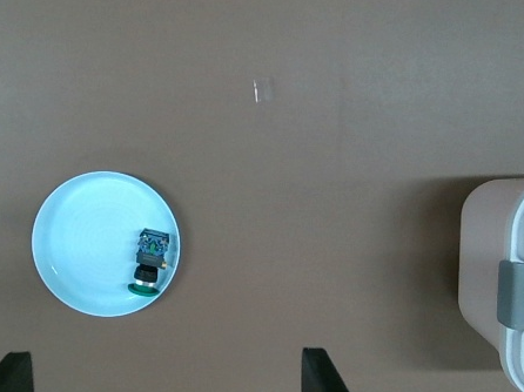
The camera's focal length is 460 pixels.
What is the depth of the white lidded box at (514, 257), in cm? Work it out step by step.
True size ≈ 20.7 cm
Edge pixels: (514, 180), (514, 385)
Apparent size = 385 - 180 = 205 px
Distance from the camera = focal length × true size / apparent size = 460 × 20.7 / 205 = 46.4 cm
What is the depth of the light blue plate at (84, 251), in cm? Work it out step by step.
True size ≈ 18.6 cm
Edge pixels: (32, 244), (180, 244)
Apparent size = 180 - 32 = 148 px
Distance from the camera = focal length × true size / apparent size = 460 × 18.6 / 148 = 57.8 cm
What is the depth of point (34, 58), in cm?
56.0
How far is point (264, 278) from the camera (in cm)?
58.6
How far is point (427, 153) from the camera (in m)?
0.565
